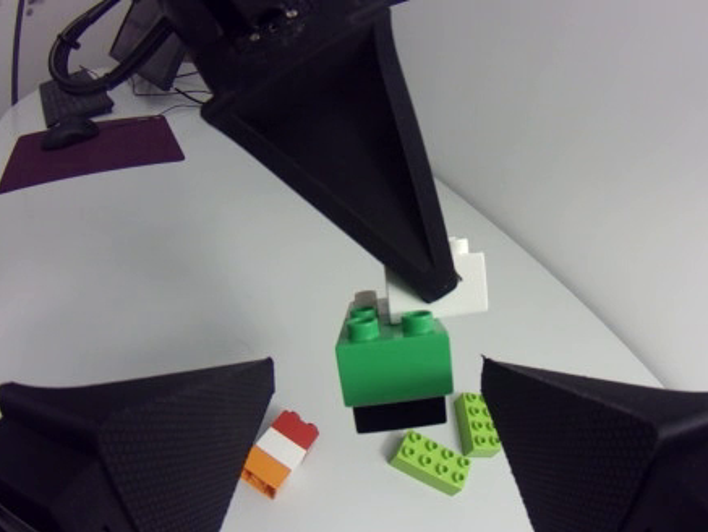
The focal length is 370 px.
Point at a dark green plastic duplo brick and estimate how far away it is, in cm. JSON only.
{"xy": [391, 356], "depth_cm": 10.0}
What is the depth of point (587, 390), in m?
0.061
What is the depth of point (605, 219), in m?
0.562
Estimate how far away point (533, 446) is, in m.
0.075
